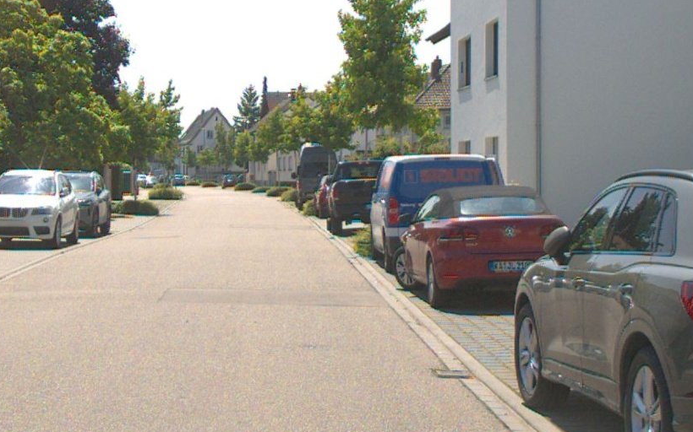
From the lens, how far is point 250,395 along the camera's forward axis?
1007 cm

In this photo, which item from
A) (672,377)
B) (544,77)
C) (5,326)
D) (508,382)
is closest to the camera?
(672,377)

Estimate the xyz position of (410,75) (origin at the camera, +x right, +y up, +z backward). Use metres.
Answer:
(1.27, 2.69, -27.50)

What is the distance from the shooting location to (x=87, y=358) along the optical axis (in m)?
12.0

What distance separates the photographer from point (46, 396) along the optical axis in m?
9.86

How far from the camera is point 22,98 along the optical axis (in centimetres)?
4736

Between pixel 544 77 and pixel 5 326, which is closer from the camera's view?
pixel 5 326

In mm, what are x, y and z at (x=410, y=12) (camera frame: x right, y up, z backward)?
(1333, 4087, -28837)

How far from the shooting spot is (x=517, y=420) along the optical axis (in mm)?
9478

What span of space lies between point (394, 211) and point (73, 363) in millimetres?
11316

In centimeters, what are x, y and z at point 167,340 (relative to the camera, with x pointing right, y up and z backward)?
(-176, -117, -1342)

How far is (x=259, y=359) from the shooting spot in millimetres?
12124

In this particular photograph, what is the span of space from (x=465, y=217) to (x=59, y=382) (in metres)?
7.18

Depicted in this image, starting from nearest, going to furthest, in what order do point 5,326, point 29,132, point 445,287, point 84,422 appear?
point 84,422
point 5,326
point 445,287
point 29,132

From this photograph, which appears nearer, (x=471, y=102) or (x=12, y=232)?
(x=12, y=232)

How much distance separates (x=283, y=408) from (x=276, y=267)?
14087 millimetres

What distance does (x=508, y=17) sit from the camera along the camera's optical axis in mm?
33669

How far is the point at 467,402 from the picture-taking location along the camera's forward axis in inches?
398

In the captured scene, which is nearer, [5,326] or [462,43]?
[5,326]

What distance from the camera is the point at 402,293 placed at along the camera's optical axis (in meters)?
18.9

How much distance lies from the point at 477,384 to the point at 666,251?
407 centimetres

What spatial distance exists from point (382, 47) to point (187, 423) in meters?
20.2

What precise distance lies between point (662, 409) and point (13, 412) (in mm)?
4394
